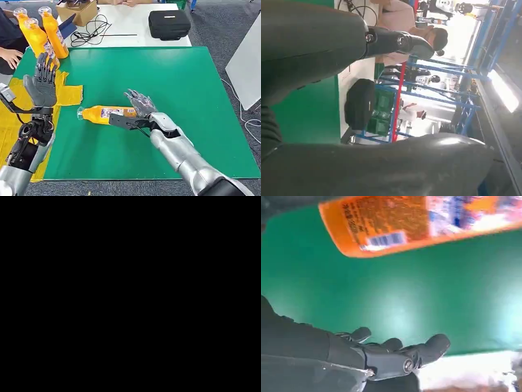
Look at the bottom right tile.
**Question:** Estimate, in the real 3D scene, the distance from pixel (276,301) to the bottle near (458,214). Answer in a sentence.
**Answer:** Going straight from pixel (276,301) to the bottle near (458,214) covers 381 millimetres.

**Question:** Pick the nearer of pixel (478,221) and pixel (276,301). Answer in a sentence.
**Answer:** Between pixel (478,221) and pixel (276,301), the lens is nearest to pixel (478,221).

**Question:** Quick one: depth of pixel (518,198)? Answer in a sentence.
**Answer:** Measured from the camera, pixel (518,198) is 142 millimetres away.

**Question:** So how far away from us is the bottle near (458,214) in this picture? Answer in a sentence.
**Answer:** From the lens, the bottle near (458,214) is about 152 millimetres away.

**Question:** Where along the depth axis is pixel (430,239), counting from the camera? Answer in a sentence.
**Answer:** The distance from the camera to pixel (430,239) is 168 millimetres.

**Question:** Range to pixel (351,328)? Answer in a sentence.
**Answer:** The estimated depth of pixel (351,328) from the camera is 495 millimetres.

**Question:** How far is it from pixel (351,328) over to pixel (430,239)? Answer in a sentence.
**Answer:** Pixel (351,328) and pixel (430,239) are 374 millimetres apart.

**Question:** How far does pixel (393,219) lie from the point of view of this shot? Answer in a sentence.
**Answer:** Pixel (393,219) appears at a camera distance of 154 millimetres.

